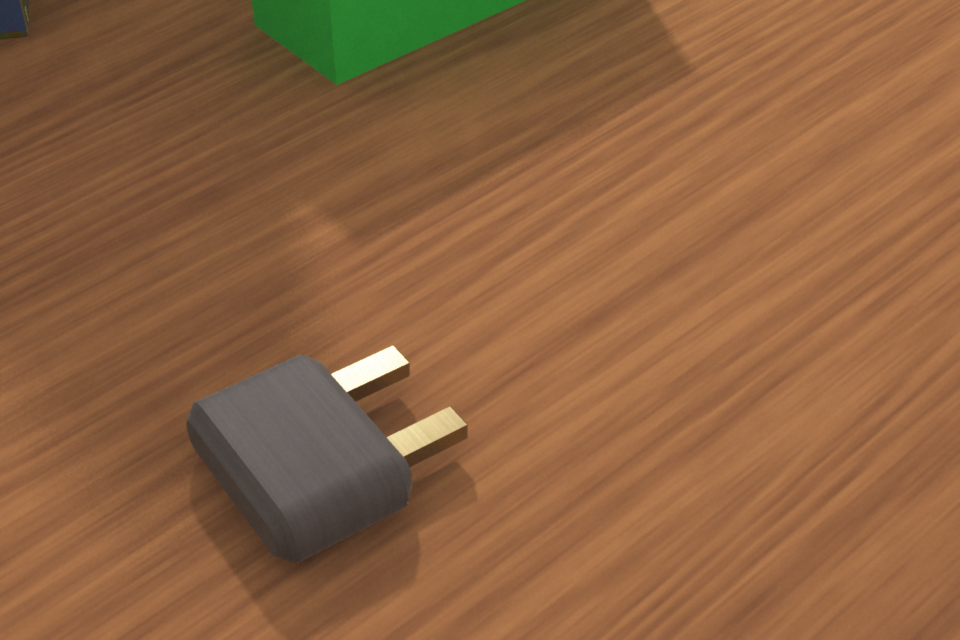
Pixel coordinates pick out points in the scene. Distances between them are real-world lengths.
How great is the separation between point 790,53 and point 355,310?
0.156 meters

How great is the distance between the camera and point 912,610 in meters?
0.286

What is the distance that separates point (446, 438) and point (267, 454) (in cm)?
3.6

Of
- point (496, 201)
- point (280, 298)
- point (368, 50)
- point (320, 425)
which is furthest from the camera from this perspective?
point (368, 50)

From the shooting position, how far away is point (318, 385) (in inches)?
12.26

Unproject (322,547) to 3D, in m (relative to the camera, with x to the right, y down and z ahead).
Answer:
(-0.030, 0.043, 0.293)

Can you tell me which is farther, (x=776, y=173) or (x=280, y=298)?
(x=776, y=173)

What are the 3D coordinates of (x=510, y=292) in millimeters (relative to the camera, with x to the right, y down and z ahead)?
(7, -6, 353)

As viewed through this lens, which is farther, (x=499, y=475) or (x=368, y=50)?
(x=368, y=50)

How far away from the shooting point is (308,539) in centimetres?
28.9

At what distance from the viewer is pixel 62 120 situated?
1.331 ft

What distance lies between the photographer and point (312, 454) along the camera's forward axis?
0.976 feet

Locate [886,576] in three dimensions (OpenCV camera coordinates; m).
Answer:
(0.077, 0.049, 0.292)

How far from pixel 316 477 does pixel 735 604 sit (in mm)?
83

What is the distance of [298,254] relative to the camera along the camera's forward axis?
0.364m

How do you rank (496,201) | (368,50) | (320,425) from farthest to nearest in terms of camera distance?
(368,50), (496,201), (320,425)

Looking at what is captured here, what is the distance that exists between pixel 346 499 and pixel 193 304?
8.2 cm

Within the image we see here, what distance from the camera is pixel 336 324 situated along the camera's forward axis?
34.6cm

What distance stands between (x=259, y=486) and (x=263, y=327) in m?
0.062

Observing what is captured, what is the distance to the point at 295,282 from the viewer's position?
14.04 inches

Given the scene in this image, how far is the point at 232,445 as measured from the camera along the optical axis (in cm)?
29.9

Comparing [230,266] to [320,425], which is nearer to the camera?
[320,425]
